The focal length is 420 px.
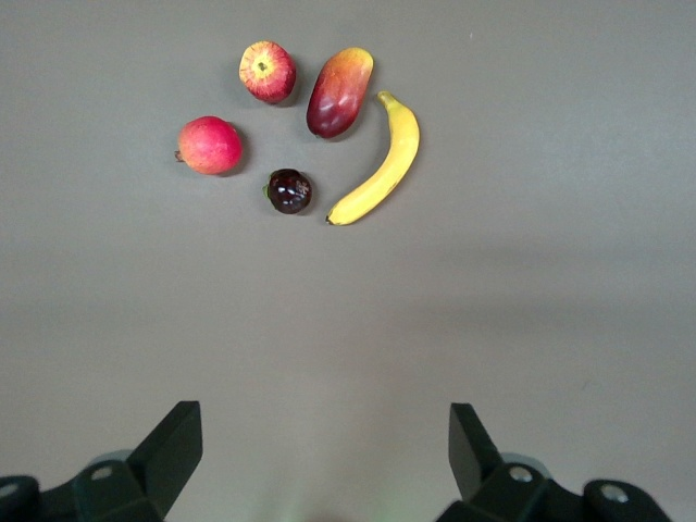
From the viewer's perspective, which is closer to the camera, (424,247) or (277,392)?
(424,247)

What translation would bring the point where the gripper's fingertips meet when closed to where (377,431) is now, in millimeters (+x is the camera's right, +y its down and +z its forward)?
(52, 198, 497)

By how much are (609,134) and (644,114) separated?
50mm

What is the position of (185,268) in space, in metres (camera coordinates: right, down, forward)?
(-0.249, 0.004, 0.632)

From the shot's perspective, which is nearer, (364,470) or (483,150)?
(483,150)

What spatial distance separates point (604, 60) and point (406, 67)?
0.261 metres

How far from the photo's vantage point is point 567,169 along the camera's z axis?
1.901ft

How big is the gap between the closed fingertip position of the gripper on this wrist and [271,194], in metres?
0.438

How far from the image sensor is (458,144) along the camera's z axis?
1.909ft

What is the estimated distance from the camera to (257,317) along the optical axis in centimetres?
63.9

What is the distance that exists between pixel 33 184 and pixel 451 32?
63.8cm

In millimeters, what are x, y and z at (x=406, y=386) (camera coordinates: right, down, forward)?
(84, 185, 645)

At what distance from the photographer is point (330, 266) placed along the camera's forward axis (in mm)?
620

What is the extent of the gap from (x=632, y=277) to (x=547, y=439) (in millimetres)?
275

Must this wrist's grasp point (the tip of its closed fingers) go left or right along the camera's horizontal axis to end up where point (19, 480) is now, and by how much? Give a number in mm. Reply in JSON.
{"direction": "left", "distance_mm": 67}

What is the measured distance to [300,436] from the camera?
0.670 meters

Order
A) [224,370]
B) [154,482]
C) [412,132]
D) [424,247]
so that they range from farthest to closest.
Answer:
[224,370] → [424,247] → [412,132] → [154,482]

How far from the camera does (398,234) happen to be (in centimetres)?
60.7

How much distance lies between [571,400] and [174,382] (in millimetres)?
615

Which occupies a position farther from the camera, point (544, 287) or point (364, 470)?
point (364, 470)

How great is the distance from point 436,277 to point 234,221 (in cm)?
30.6

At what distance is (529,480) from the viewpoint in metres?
0.102

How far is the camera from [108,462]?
10.6cm

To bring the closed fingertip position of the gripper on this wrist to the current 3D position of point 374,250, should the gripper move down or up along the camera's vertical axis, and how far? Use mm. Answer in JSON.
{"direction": "up", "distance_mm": 84}

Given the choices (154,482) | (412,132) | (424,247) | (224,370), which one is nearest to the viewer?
(154,482)

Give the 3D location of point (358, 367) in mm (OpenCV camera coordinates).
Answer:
(10, 155, 644)

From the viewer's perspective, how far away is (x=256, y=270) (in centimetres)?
62.7
